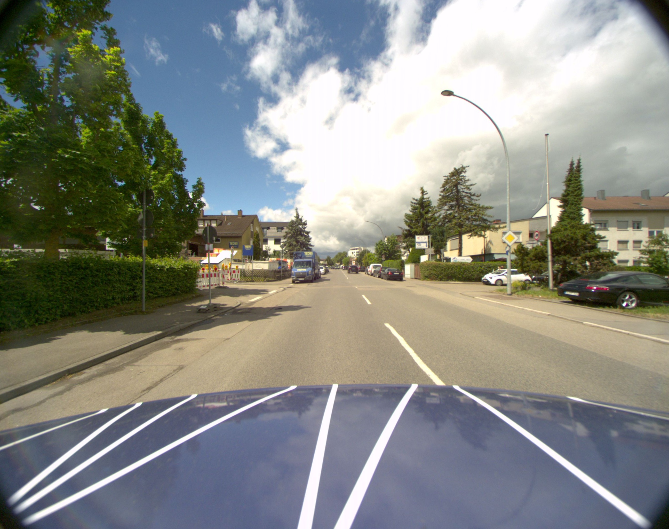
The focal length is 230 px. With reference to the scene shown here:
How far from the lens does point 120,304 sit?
7.62 m

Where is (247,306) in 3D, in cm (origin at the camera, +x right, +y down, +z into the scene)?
(-377, 169, 1003)

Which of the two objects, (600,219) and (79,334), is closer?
(79,334)

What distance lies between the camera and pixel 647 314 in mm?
7207

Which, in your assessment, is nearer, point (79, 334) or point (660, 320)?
point (79, 334)

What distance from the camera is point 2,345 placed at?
4598mm

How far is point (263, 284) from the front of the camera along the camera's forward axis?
20.2 metres

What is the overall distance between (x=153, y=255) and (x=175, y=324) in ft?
21.3

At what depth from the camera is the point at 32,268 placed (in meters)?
5.19

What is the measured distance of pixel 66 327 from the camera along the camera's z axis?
229 inches

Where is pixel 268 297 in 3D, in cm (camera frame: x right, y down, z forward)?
(-363, 166, 1272)

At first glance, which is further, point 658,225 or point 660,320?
point 658,225

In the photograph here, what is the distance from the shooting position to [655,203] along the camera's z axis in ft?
108

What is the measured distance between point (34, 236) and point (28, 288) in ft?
3.73

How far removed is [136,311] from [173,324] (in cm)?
201

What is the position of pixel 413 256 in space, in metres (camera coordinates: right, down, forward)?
(9.39, -1.27, 28.25)

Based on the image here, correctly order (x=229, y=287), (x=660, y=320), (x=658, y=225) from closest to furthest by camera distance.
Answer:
(x=660, y=320)
(x=229, y=287)
(x=658, y=225)

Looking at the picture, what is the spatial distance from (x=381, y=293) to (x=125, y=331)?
10.9 metres

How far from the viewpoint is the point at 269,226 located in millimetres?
55917

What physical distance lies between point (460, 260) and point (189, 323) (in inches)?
924

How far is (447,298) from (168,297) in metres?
12.6

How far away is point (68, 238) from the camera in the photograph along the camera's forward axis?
19.8ft

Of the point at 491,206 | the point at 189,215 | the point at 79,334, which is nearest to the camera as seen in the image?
the point at 79,334
